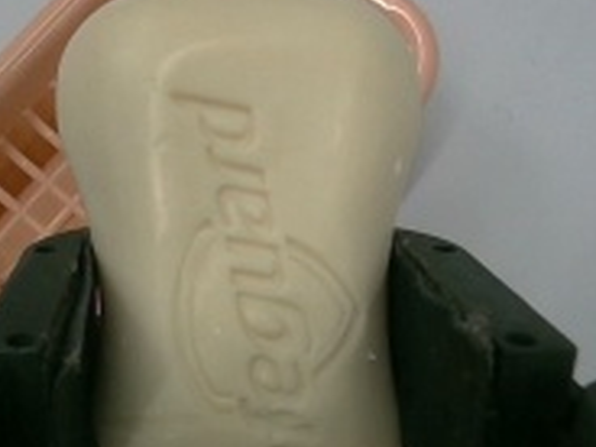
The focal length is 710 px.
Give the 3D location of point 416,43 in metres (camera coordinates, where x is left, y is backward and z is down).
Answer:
(-0.025, -0.163, -0.040)

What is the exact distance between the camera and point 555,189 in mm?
191

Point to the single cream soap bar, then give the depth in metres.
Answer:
(247,270), 0.084 metres

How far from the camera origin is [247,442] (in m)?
0.08

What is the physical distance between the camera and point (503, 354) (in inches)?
2.86

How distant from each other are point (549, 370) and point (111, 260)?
0.05 metres

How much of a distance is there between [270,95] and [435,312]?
3.2 centimetres

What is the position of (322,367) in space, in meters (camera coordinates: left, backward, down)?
(-0.002, -0.084, 0.017)

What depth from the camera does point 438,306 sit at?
0.272 ft

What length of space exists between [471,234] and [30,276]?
12.9 centimetres

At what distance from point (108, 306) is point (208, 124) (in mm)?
26

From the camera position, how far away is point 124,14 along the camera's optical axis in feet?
0.29

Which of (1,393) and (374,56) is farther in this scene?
(374,56)

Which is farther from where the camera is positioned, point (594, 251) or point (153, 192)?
point (594, 251)

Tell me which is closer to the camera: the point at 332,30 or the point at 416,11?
the point at 332,30

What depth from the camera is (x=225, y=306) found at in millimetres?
83

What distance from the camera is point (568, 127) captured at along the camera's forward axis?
0.20m

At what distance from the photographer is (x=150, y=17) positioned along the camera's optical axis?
0.09 meters
